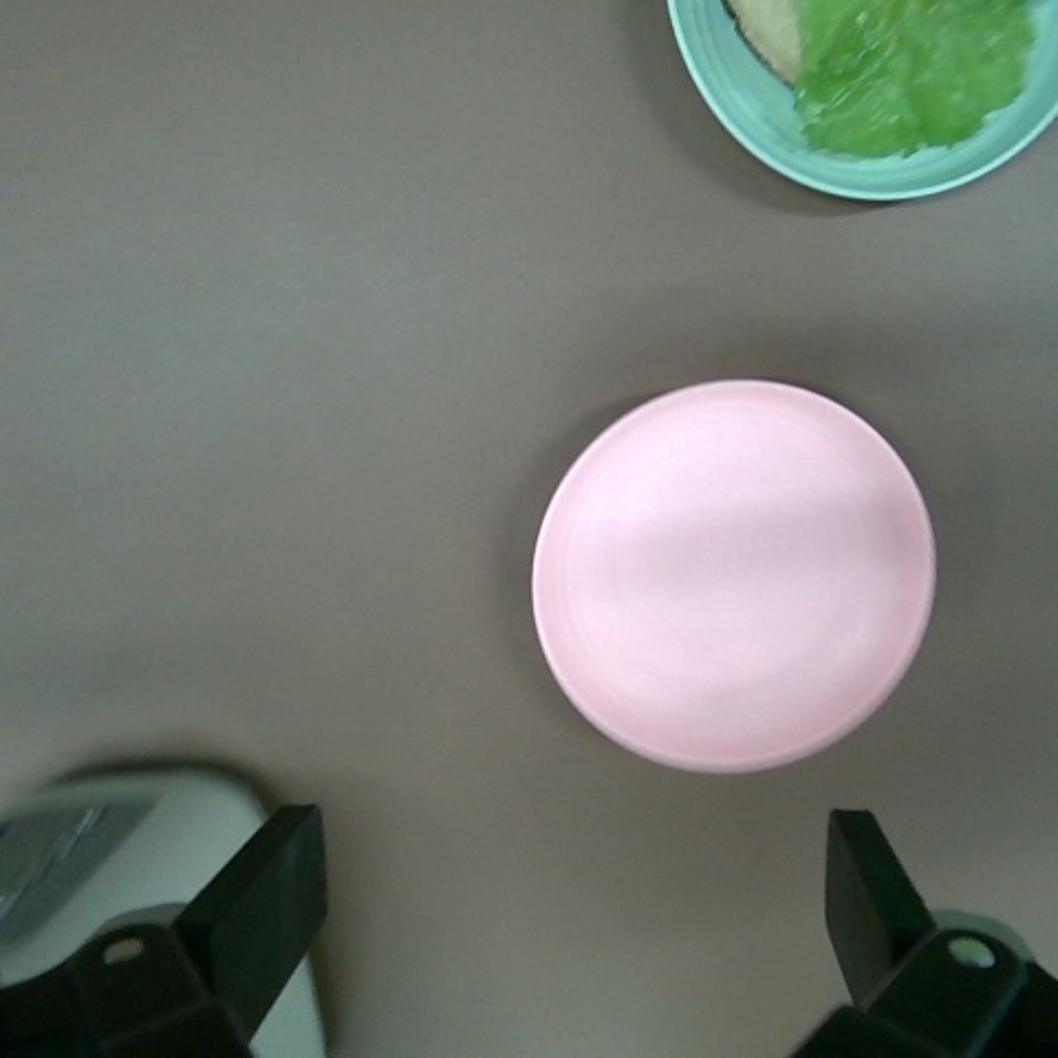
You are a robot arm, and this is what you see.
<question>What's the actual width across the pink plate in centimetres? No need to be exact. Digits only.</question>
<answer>20</answer>
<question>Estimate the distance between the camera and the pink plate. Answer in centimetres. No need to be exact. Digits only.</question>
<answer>44</answer>
